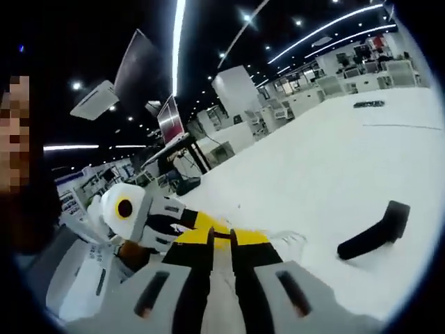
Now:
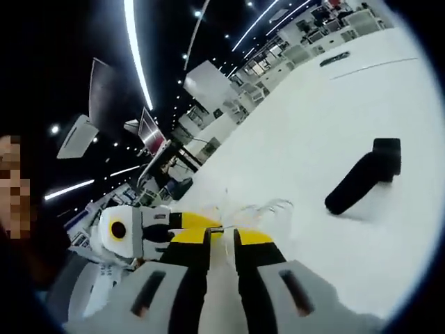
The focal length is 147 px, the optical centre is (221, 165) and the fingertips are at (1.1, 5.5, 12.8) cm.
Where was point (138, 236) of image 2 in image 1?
[141, 221]
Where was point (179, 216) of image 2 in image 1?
[195, 214]
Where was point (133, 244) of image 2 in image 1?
[135, 227]
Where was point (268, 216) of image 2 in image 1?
[280, 244]
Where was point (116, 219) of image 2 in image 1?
[125, 197]
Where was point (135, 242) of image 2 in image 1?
[137, 226]
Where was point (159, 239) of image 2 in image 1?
[162, 229]
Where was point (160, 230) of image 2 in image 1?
[166, 221]
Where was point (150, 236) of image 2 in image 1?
[153, 225]
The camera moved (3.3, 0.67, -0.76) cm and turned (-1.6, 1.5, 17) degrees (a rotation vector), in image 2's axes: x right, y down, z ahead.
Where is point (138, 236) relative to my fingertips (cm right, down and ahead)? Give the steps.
Match in image 1: (141, 221)
Lens distortion: too large to triangulate
Estimated depth ≈ 16.6 cm
Right of the camera ≈ -11.9 cm
Down from the camera ≈ 10.2 cm
From the fingertips = (right, down, depth) − fingertips = (-11.9, 10.2, 16.6) − (1.1, 5.5, 12.8) = (-13.0, 4.7, 3.8) cm
Between the fingers? no
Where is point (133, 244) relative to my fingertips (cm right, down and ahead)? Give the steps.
Match in image 1: (135, 227)
Lens distortion: too large to triangulate
Estimated depth ≈ 15.4 cm
Right of the camera ≈ -12.1 cm
Down from the camera ≈ 10.9 cm
From the fingertips = (right, down, depth) − fingertips = (-12.1, 10.9, 15.4) − (1.1, 5.5, 12.8) = (-13.2, 5.4, 2.6) cm
Between the fingers? no
